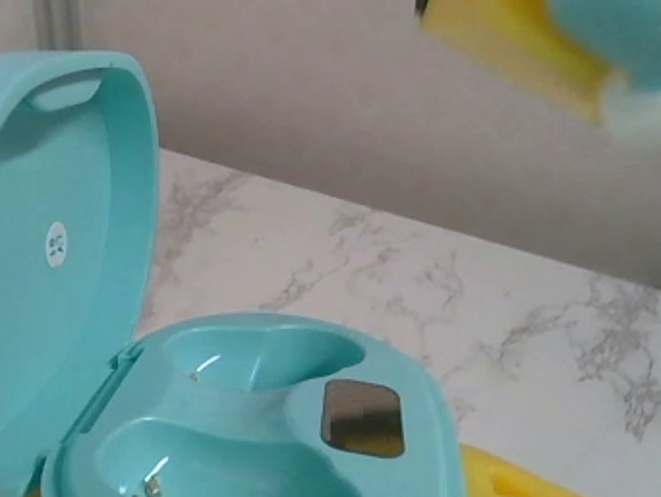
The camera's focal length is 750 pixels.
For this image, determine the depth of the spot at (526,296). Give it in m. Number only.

0.619

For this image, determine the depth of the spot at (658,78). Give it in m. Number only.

0.088

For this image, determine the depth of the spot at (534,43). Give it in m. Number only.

0.092

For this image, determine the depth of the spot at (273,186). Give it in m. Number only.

0.719

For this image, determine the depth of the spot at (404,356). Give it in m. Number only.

0.096

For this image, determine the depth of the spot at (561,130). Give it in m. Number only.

0.681

